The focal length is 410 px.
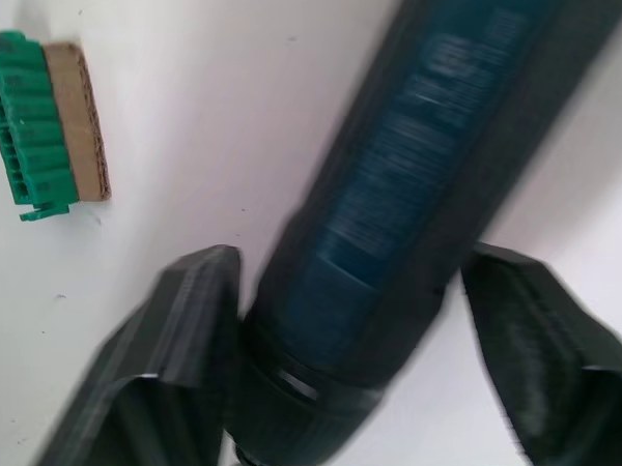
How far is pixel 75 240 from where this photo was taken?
0.13 meters

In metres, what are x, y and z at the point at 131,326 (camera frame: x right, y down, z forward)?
(-0.030, 0.016, 0.068)

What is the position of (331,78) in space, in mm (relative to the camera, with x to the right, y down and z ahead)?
(5, -36, 93)

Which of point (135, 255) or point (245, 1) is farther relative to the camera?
point (135, 255)

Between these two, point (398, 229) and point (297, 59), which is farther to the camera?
point (297, 59)

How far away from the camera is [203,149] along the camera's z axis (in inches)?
4.32

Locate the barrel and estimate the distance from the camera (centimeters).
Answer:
(420, 170), 6.8 centimeters

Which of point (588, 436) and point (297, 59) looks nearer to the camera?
point (588, 436)

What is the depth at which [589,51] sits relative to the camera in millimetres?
64

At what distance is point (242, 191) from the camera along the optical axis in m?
0.11

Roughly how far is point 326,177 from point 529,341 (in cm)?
4.8

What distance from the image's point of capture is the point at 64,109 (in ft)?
0.37

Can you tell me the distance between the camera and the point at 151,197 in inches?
4.71

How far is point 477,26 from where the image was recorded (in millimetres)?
62

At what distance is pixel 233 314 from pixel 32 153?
0.239 ft

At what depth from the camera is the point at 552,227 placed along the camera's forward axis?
0.09 meters

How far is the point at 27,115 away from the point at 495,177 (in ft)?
0.37

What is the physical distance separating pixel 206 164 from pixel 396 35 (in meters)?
0.06
